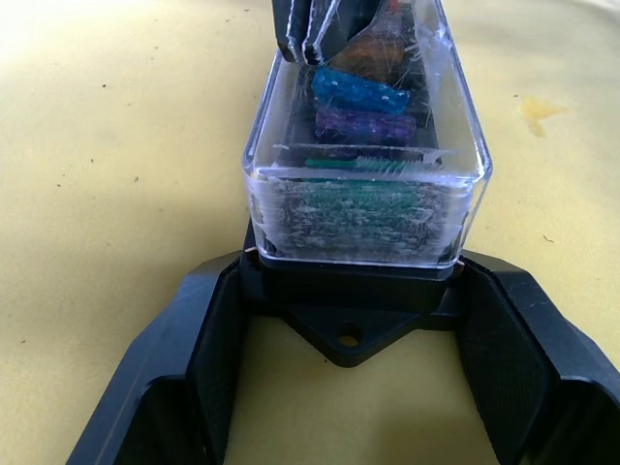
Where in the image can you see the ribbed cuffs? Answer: not in view
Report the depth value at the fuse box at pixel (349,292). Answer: 0.077 metres
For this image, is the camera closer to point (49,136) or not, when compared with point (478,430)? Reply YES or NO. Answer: NO
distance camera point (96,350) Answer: 0.085 metres
